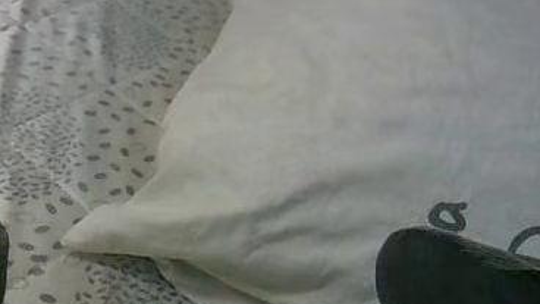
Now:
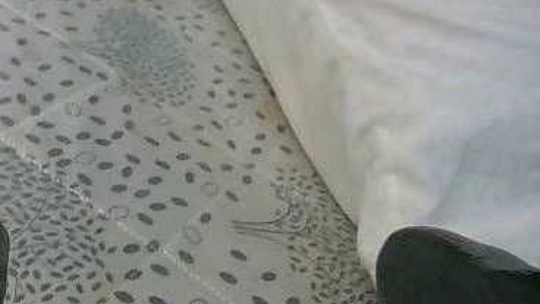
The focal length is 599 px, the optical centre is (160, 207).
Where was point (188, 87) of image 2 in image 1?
hidden
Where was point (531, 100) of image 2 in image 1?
out of view
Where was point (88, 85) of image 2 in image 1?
hidden
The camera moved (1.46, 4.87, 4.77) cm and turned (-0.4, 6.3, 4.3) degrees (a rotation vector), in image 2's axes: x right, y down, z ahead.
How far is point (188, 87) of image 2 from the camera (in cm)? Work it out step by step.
In image 1: hidden, so can't triangulate
Depth ≈ 38.0 cm
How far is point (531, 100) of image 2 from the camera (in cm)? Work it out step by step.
In image 1: out of view, so can't triangulate
Depth ≈ 22.0 cm
